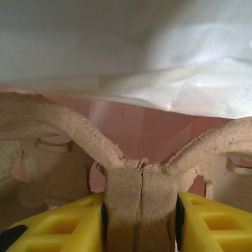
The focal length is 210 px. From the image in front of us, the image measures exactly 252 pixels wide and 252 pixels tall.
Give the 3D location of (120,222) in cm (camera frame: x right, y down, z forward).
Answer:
(-0.2, 3.2, 6.9)

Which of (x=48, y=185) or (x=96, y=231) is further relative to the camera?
(x=48, y=185)

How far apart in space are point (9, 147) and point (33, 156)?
0.039ft

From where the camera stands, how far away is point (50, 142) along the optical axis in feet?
0.335

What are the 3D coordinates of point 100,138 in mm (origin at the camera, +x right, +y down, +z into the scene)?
(-9, 4, 70)

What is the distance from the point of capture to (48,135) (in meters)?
0.089

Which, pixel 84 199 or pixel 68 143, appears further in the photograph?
pixel 68 143

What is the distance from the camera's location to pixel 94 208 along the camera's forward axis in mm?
75

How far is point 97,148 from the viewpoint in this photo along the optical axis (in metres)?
0.070

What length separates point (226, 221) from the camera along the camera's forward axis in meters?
0.068

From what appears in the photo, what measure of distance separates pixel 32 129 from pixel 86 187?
0.040 metres

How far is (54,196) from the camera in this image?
0.109 metres

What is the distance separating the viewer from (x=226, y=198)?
100 millimetres

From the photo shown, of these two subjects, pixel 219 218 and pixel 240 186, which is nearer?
pixel 219 218

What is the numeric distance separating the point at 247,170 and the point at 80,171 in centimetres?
8.3

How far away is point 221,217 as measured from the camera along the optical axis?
68 mm

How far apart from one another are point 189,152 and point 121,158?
23 millimetres
